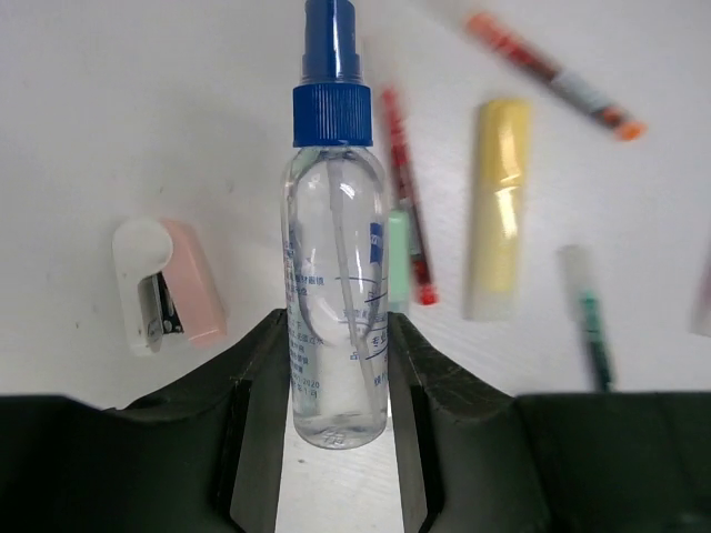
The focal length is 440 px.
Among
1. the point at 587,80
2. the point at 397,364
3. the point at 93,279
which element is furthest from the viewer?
the point at 587,80

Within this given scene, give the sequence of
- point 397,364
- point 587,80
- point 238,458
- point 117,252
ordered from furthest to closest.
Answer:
point 587,80 → point 117,252 → point 397,364 → point 238,458

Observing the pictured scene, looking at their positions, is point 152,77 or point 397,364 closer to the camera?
point 397,364

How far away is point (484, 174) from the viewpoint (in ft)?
0.747

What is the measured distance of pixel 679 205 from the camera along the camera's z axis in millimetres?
252

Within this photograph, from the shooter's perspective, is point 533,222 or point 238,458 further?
point 533,222

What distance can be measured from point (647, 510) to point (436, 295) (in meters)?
0.209

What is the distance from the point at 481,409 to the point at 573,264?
212 millimetres

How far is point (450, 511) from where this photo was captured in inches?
2.51

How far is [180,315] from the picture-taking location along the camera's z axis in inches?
7.86

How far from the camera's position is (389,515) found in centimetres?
25.2

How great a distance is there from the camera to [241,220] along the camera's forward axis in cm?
22.1

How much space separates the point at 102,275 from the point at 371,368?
0.160 m

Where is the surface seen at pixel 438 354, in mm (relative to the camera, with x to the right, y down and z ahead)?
(19, 19, 101)

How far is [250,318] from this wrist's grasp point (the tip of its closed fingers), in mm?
93

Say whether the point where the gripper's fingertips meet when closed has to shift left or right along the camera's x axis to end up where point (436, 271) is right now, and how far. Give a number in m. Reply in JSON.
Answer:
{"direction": "right", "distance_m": 0.048}

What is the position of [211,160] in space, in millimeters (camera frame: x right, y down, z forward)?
(-73, -56, 215)

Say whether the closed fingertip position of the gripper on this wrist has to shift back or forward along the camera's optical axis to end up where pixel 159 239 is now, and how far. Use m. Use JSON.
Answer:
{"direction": "forward", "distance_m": 0.043}

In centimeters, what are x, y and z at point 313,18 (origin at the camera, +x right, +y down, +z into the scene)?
(-1.2, -6.6, 11.1)

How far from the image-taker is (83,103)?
0.205 meters

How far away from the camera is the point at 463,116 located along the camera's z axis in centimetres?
22.9

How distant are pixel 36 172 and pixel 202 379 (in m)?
0.184

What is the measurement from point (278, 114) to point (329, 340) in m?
0.139

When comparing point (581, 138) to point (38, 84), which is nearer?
point (38, 84)

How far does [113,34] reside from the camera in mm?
203

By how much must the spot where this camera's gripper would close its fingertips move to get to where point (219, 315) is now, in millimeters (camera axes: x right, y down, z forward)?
(-63, 5, 65)

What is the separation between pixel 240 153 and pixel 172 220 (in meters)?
0.047
